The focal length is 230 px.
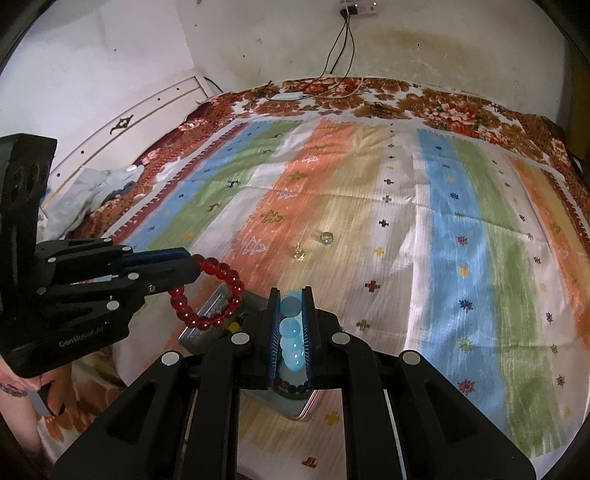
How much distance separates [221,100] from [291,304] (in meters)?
1.219

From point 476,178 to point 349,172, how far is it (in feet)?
1.034

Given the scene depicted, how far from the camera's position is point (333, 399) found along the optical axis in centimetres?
18.8

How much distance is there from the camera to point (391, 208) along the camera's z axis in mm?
362

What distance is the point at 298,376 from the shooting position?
0.663ft

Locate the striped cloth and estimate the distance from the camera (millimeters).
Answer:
(461, 258), 276 millimeters

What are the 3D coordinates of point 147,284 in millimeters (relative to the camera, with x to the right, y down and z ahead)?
(-81, 23, 105)

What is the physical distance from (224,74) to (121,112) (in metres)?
0.628

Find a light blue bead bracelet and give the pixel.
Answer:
(290, 334)

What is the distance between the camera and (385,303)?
25.8 centimetres

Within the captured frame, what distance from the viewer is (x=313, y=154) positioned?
0.525m

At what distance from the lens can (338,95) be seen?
79.6cm

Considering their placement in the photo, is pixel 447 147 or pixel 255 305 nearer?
pixel 255 305

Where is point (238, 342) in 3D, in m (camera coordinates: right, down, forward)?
(-0.020, 0.036, 0.075)

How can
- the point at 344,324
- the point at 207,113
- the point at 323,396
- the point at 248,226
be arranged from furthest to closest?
1. the point at 207,113
2. the point at 248,226
3. the point at 344,324
4. the point at 323,396

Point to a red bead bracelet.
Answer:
[212,295]

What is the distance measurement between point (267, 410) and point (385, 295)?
0.196 metres

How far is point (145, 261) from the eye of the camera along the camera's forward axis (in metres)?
0.128

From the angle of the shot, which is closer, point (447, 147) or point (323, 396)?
point (323, 396)

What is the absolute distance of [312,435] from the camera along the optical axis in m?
0.162
